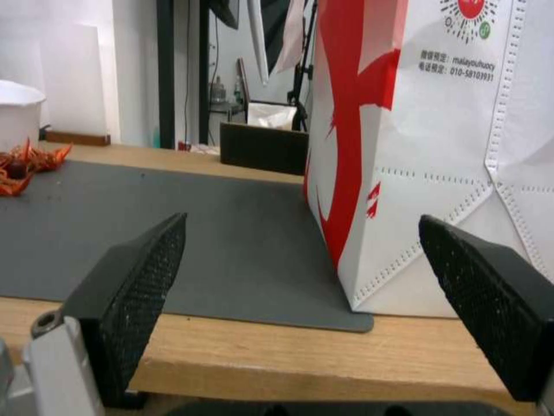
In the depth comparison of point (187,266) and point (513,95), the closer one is point (513,95).
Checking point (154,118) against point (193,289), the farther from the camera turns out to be point (154,118).
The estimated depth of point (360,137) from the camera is 9.1 inches.
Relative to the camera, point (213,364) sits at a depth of 7.4 inches.
